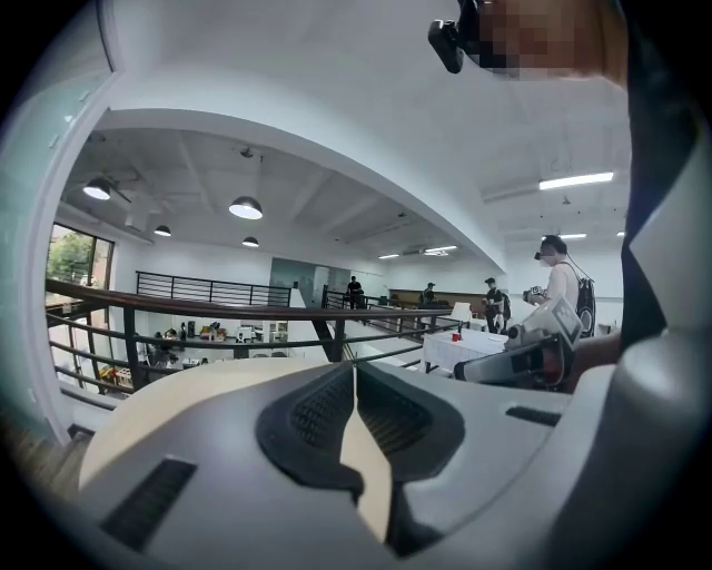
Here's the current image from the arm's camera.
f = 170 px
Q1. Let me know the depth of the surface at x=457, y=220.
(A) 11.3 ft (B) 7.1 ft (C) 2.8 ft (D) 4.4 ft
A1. (B) 7.1 ft

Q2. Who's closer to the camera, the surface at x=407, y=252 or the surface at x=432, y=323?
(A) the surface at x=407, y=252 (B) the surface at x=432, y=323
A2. (B) the surface at x=432, y=323

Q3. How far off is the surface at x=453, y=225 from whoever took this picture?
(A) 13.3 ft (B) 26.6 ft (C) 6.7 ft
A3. (C) 6.7 ft

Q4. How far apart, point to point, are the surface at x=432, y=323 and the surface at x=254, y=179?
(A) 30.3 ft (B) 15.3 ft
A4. (B) 15.3 ft

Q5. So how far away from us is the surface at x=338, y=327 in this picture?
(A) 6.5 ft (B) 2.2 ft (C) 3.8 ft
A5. (C) 3.8 ft

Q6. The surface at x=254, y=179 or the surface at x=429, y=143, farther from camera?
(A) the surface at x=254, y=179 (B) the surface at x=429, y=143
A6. (A) the surface at x=254, y=179

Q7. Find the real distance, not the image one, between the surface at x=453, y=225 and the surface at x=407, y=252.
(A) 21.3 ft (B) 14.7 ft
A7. (B) 14.7 ft

